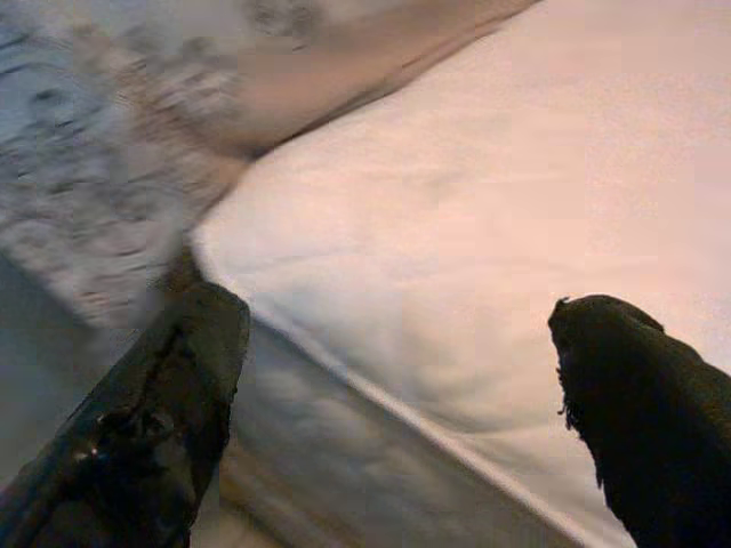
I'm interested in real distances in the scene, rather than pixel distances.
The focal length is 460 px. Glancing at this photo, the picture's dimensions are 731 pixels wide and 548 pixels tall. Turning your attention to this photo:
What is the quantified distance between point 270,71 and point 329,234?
0.171 meters

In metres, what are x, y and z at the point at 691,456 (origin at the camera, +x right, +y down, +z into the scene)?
(0.045, 0.026, 0.063)

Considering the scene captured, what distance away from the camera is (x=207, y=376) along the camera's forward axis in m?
0.077

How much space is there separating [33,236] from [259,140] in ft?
0.630

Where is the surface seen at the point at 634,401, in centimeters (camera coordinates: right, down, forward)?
(4.4, 2.1, 7.5)

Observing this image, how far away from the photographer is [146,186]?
1.040ft

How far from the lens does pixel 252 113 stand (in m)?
0.397

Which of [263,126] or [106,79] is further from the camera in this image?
[263,126]

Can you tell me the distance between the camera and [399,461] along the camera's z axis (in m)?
0.323

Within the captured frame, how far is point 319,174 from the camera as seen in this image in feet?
1.255

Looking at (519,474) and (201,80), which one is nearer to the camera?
(519,474)

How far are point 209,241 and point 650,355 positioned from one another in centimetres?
31.5

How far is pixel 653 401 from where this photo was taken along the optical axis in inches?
2.79

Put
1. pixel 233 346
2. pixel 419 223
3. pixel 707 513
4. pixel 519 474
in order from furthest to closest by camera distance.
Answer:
pixel 419 223 → pixel 519 474 → pixel 233 346 → pixel 707 513

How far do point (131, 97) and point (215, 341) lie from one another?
11.32 inches

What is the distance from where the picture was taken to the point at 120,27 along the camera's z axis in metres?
0.300

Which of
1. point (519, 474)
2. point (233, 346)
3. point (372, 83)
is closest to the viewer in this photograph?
point (233, 346)

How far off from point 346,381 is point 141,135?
0.217 m

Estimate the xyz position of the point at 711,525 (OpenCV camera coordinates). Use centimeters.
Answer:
(4.5, 3.4, 6.1)

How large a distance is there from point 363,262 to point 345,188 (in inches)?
3.01

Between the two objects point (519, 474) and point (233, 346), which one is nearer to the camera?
point (233, 346)

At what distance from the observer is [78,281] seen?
0.306 meters

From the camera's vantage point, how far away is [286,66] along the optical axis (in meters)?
0.415
